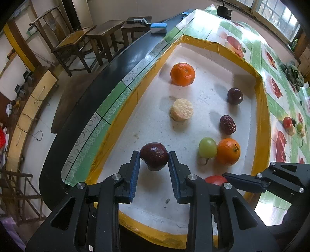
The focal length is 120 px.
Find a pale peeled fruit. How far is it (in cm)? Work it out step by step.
Location: (182, 109)
Edge pixels: (181, 98), (181, 121)
Apparent span = 121 - 98 = 23 px
Real span: about 3.1 cm
Distance from the camera = focal length * real span / apparent span = 120 * 3.1 / 23 = 16.2 cm
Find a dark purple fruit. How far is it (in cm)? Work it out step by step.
Location: (154, 159)
Edge pixels: (146, 144), (163, 167)
Apparent span = sqrt((163 - 146)^2 + (167 - 144)^2) = 29 px
Real span: about 2.9 cm
Distance from the camera = focal length * real span / apparent span = 120 * 2.9 / 29 = 12.0 cm
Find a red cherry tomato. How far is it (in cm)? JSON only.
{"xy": [216, 179], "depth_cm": 10.4}
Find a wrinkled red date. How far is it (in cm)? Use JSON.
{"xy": [228, 124], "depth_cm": 14.4}
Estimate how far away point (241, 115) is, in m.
0.17
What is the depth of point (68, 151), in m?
0.14
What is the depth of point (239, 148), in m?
0.12
